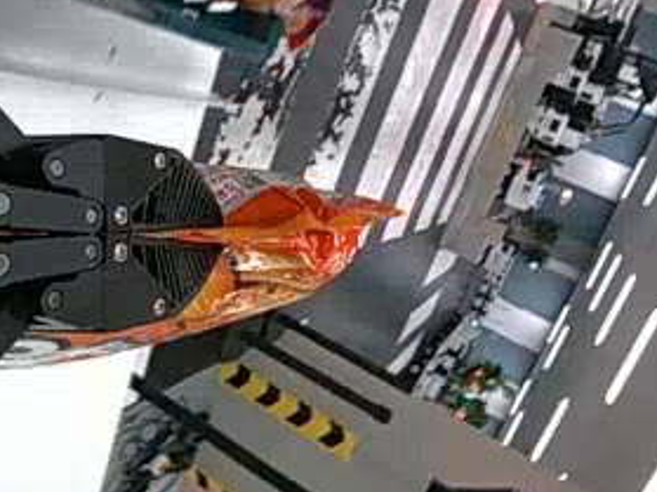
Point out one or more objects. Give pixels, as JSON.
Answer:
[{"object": "crumpled orange bag", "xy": [290, 243]}]

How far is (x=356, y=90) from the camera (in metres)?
2.61

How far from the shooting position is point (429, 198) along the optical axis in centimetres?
498.4

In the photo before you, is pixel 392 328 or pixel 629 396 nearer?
pixel 629 396

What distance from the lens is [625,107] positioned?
1152.8cm

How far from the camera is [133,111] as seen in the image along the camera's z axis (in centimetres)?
51.8

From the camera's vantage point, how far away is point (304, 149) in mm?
2432

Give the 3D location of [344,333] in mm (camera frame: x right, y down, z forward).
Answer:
(157, 763, 4510)

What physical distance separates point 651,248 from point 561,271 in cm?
619.9

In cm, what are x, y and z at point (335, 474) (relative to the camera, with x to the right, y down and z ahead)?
(4.1, 109.6, 247.7)

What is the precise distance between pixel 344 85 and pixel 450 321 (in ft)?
34.68

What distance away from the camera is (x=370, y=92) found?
274.3 cm

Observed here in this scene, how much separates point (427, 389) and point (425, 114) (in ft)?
22.02

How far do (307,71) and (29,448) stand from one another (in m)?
1.82

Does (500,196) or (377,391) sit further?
(500,196)

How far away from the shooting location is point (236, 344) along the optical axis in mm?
2667

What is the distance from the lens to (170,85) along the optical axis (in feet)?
1.82

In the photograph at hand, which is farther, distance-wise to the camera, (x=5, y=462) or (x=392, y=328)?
(x=392, y=328)
